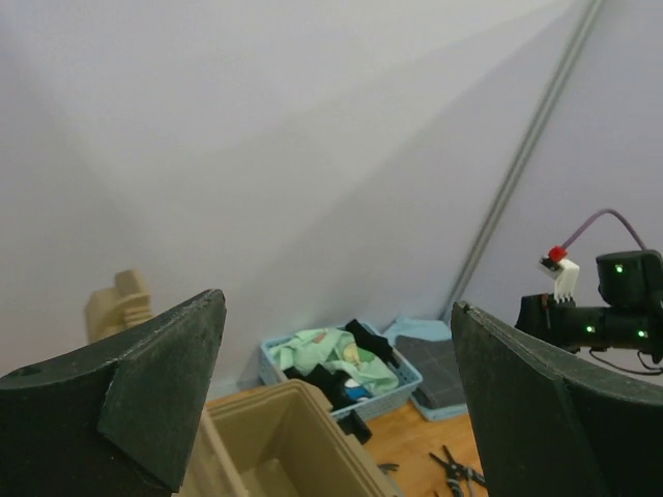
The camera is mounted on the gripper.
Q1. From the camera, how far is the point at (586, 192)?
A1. 35.1 inches.

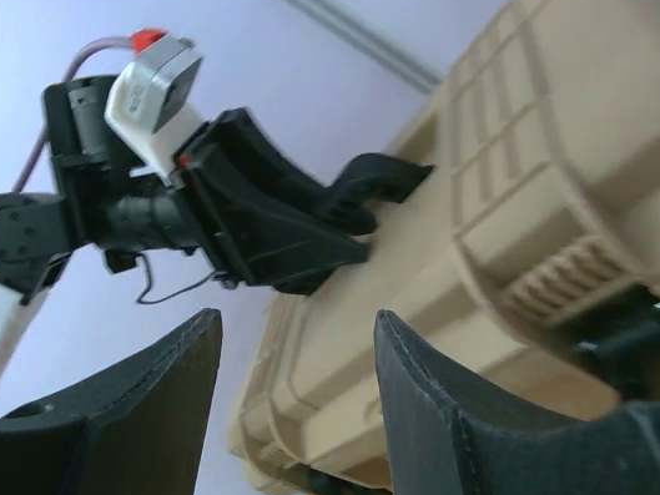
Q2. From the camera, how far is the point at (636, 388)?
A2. 7.8 inches.

